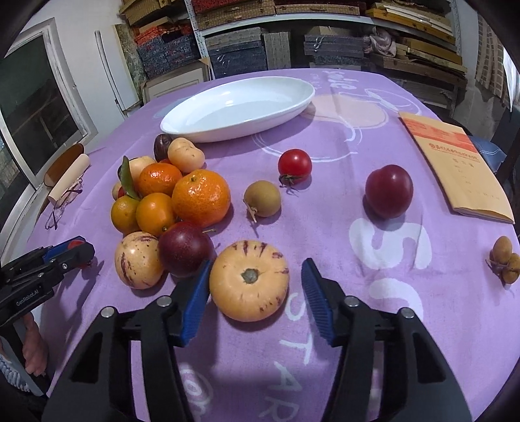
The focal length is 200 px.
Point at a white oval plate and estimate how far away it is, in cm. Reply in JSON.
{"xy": [244, 107], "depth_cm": 31.6}
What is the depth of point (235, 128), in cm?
20.9
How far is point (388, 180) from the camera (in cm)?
11.7
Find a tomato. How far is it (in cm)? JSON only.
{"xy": [295, 164], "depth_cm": 16.3}
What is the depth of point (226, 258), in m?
0.106
